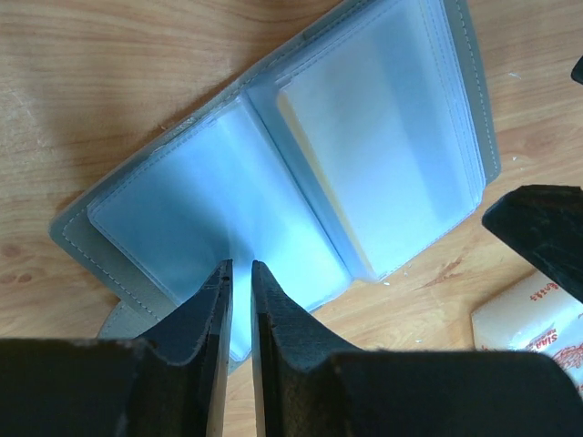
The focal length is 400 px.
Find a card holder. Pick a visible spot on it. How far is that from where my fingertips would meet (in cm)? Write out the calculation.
Where the fingertips would meet: at (240, 268), depth ≈ 14.9 cm
Card holder: at (323, 170), depth ≈ 13.1 cm
Forward = object depth - fingertip depth = 13.1 - 14.9 = -1.8 cm
Right of the fingertips ≈ 2.8 cm
Down from the fingertips ≈ -3.5 cm
Straight-line distance = sqrt(forward^2 + right^2 + down^2) = sqrt((-1.8)^2 + 2.8^2 + (-3.5)^2) = 4.8 cm
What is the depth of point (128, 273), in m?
0.141
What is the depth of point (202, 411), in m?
0.056
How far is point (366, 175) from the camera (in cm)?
13.7
